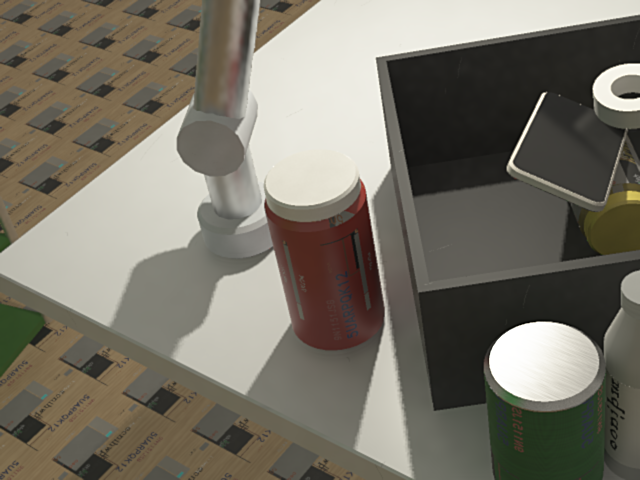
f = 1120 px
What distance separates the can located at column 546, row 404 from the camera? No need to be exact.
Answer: 0.66 metres or so.
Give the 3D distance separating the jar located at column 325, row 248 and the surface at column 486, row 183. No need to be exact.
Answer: It's about 0.25 metres.
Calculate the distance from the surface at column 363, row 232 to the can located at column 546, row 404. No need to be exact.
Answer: Around 0.21 metres.
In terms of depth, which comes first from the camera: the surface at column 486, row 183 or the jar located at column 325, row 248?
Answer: The jar located at column 325, row 248, by the look of it.
